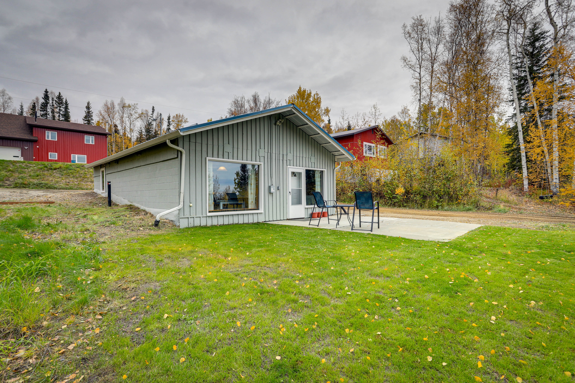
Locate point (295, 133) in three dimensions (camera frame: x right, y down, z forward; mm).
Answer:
(286, -2026, 8477)

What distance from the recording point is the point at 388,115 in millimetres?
22062

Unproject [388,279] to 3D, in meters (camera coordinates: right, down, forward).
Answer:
(1.21, 1.05, 2.88)

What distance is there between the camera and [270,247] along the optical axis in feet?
14.4

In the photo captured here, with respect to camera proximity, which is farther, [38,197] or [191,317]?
[38,197]

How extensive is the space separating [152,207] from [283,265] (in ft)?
19.6

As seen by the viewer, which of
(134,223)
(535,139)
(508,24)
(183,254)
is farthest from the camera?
(508,24)

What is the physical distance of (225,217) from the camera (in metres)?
6.95

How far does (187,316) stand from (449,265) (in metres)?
3.31

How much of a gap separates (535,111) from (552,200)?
3.93m

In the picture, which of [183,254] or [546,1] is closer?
[183,254]

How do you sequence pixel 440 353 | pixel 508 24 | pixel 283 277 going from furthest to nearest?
pixel 508 24, pixel 283 277, pixel 440 353

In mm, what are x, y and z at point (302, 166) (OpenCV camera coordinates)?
(530, -903, 8617)

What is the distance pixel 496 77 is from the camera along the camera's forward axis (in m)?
11.4

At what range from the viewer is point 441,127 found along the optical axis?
1259cm

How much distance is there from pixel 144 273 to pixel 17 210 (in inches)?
242

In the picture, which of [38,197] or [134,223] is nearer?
[134,223]

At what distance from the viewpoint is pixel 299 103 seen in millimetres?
18812

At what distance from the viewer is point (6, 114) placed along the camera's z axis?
71.3ft

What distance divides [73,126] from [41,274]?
26.4 m

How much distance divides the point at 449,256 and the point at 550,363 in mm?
2311

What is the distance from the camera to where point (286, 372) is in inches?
58.7

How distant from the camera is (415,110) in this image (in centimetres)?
1409
